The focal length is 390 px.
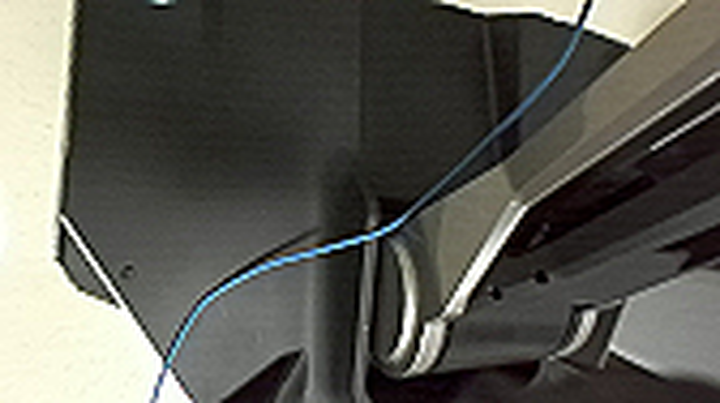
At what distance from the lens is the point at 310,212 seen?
0.328 m

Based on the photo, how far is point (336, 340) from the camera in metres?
0.316

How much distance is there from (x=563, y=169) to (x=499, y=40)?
314 millimetres

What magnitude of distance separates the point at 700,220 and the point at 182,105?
324 millimetres

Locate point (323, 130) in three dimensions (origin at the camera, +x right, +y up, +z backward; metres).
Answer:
(-0.031, 0.062, -0.338)

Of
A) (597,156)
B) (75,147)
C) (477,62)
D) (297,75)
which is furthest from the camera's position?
(477,62)

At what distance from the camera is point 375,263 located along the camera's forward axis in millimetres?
304

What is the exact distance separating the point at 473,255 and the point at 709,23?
0.158 meters

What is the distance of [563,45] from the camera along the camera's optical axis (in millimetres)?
466

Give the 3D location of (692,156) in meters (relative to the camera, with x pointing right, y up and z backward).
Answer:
(0.163, 0.022, -0.191)

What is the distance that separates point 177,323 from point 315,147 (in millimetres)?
174

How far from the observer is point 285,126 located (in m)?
0.327

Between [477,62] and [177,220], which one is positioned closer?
[177,220]

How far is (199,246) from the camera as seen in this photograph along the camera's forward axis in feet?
0.981

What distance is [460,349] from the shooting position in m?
0.287

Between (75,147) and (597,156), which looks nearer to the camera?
(597,156)

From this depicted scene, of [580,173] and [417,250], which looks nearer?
[580,173]

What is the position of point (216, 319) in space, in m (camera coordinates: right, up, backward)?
(-0.110, -0.091, -0.299)

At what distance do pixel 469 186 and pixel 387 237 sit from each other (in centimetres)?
7.5

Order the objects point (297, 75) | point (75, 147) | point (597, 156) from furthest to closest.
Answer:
1. point (297, 75)
2. point (75, 147)
3. point (597, 156)

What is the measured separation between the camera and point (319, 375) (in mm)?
319

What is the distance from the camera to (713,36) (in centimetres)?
15.1

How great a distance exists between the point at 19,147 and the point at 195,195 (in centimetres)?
38.8
